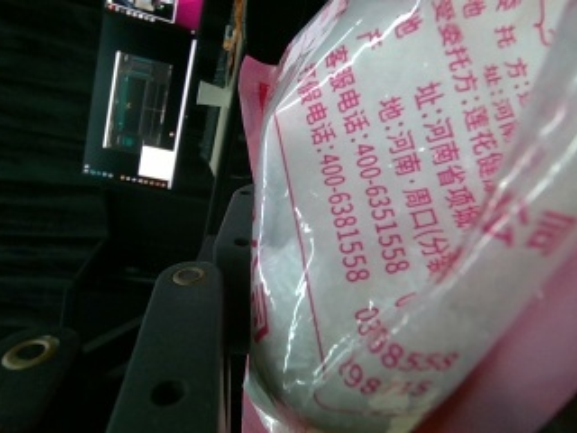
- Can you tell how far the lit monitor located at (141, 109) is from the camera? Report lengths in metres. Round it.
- It's about 1.73 metres away.
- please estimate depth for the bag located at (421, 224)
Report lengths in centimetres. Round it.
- That's 7 centimetres.
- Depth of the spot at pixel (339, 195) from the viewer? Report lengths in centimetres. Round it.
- Its depth is about 8 centimetres.
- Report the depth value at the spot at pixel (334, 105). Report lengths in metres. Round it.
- Maybe 0.08 metres.
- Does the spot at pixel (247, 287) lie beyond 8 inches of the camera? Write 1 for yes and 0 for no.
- 0
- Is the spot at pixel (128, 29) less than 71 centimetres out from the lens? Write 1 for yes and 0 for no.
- 0
